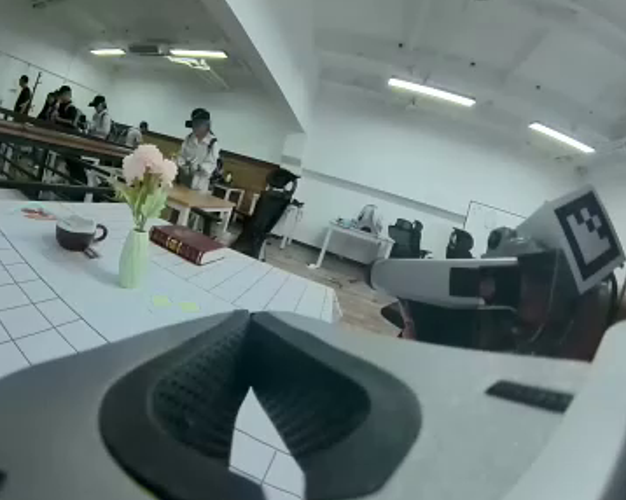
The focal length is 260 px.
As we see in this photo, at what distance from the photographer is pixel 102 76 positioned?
3926 millimetres

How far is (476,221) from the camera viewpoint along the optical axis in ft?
14.598

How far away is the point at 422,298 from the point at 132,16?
5484 millimetres

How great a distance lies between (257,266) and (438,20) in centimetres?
353.1

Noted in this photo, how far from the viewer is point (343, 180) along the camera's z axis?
4.564 meters

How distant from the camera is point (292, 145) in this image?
4543mm

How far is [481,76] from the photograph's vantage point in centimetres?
322.6

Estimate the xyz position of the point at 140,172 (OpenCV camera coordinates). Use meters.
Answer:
(-0.339, -0.144, 0.432)

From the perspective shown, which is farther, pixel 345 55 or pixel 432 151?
pixel 432 151

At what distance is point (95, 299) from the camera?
0.388m

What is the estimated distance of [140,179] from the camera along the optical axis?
1.441 feet

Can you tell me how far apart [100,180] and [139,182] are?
2133 millimetres

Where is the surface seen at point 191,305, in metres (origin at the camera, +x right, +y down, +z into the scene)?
(-0.254, 0.128, 0.536)

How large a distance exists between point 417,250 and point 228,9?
424.4 cm

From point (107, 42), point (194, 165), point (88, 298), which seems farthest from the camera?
point (107, 42)

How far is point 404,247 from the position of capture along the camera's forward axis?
4433 mm

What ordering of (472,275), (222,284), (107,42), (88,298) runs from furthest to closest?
(107,42) > (222,284) > (88,298) > (472,275)

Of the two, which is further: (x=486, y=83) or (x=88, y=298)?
(x=486, y=83)

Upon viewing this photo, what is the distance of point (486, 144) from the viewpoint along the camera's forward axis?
14.279 feet

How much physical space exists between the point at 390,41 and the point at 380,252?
3236 mm

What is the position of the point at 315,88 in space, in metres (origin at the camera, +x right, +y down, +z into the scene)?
(0.152, -2.879, 4.210)

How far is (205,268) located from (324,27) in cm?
392.6

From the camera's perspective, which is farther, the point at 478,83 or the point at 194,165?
the point at 478,83
